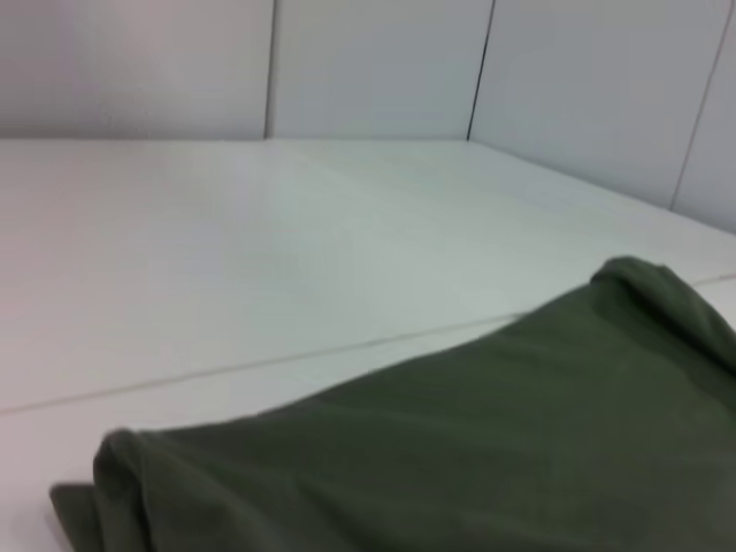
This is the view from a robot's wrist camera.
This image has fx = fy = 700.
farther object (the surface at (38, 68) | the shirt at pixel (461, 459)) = the surface at (38, 68)
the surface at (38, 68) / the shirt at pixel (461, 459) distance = 73 cm
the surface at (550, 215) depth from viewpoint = 86 cm
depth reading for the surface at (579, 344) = 52 cm
